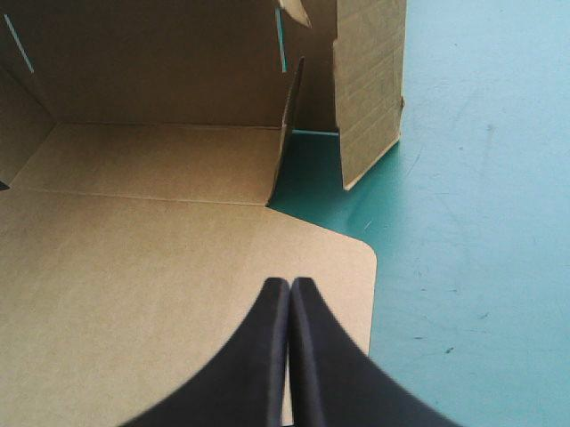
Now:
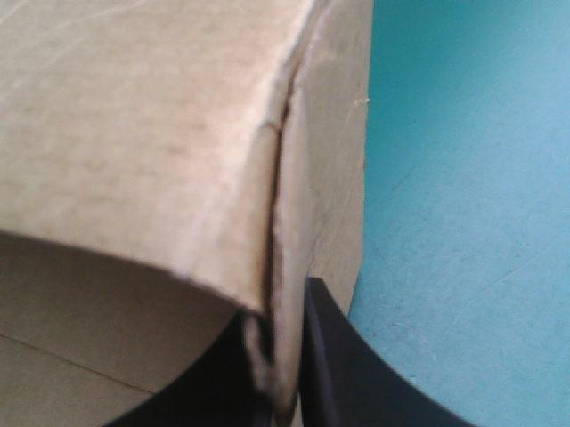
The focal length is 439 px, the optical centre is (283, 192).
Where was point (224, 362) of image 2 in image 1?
on the gripper
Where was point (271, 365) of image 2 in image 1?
on the gripper
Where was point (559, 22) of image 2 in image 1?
out of view
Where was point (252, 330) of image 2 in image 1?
on the gripper
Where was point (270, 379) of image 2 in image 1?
on the gripper
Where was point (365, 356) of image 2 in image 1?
on the gripper
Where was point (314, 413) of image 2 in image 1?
on the gripper
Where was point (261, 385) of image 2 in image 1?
on the gripper
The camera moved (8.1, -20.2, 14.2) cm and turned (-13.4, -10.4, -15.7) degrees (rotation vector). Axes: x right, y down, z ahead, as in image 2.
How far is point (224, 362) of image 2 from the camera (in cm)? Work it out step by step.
Same point in image 1: it moves with the camera, so can't triangulate
Depth by eye ~ 7.7 cm
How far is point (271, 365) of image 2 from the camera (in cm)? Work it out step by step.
Same point in image 1: it moves with the camera, so can't triangulate
Depth by eye ~ 7.9 cm
